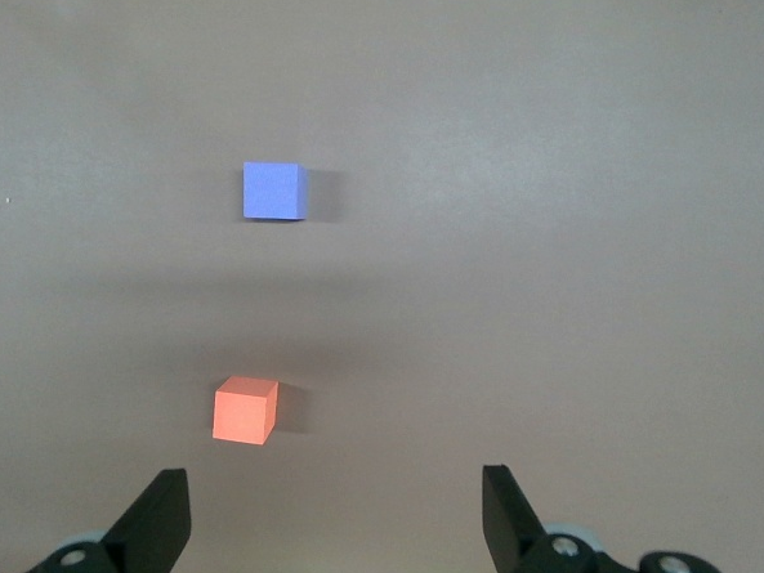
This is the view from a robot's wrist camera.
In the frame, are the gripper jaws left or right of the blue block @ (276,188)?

Right

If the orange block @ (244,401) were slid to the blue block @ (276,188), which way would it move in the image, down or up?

Up

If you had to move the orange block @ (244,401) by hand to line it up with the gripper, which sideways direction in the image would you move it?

Right

